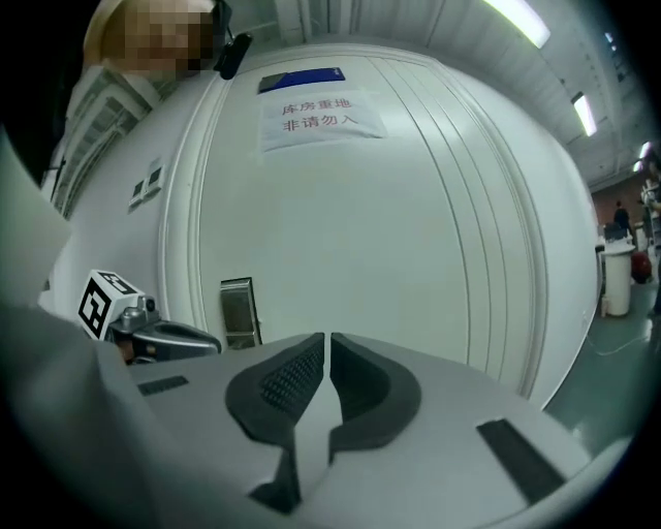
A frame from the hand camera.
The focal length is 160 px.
the paper sign at (318,115) depth (from camera): 324 mm
the lock plate at (239,311) camera distance: 271 mm
point (275,297) camera depth: 284 mm
